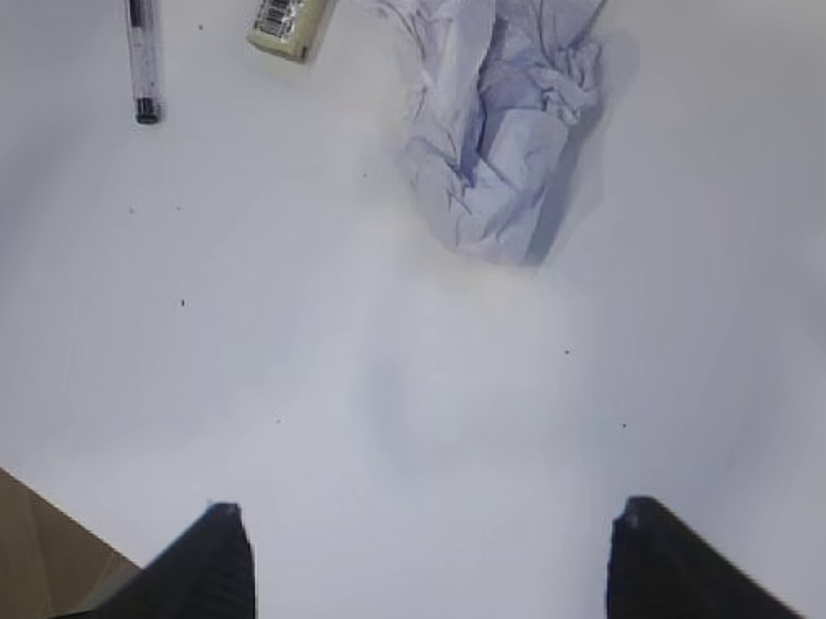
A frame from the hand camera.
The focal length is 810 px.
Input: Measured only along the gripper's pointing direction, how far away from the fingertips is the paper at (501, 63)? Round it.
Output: 19 cm
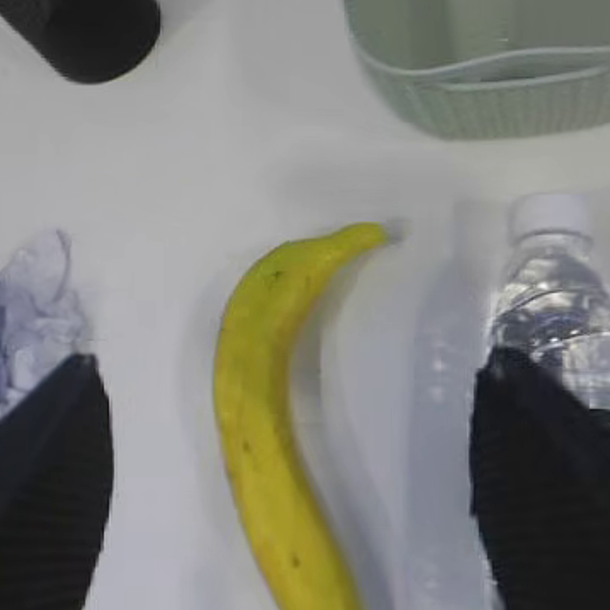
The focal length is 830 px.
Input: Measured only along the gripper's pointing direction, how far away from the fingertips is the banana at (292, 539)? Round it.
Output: 16 cm
